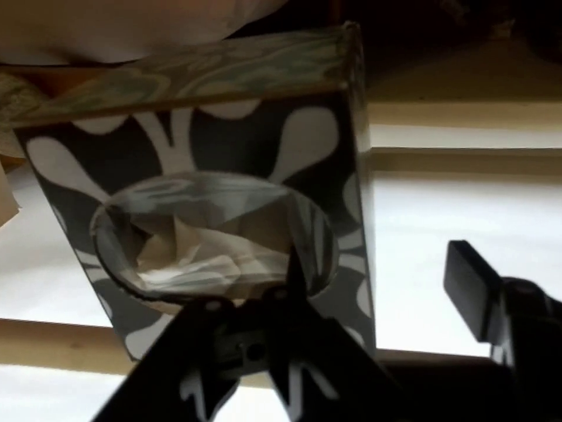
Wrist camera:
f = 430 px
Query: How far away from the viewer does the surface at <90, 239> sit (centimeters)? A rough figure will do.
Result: 15 cm or so.
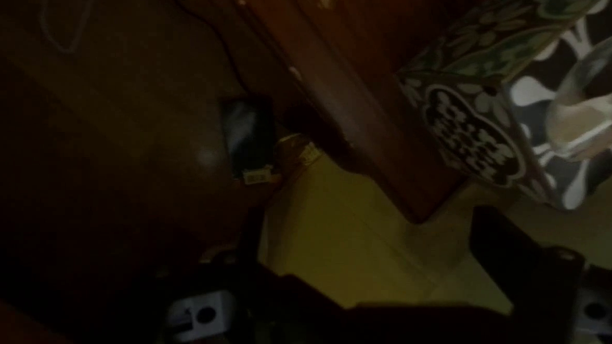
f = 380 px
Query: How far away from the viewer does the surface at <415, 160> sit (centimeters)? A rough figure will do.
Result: 38 cm or so.
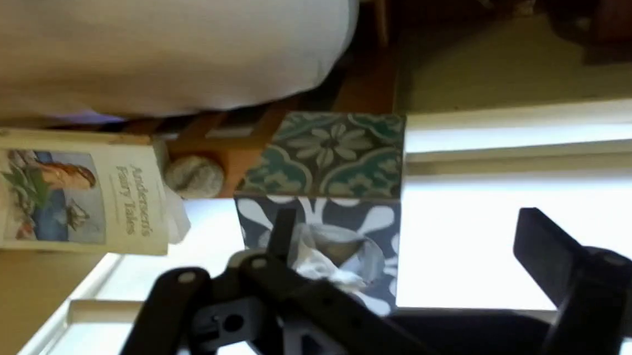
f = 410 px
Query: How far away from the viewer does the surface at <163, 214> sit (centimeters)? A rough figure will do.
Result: 43 cm or so.
